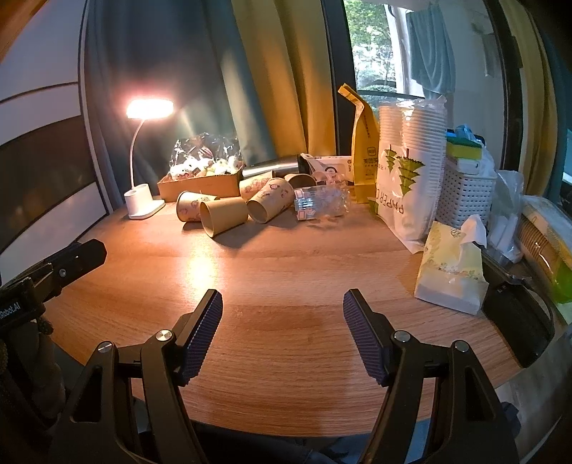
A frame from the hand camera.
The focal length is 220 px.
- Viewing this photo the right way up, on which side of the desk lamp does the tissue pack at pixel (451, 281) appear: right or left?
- Right.
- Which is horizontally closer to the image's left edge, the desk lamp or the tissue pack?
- The desk lamp.
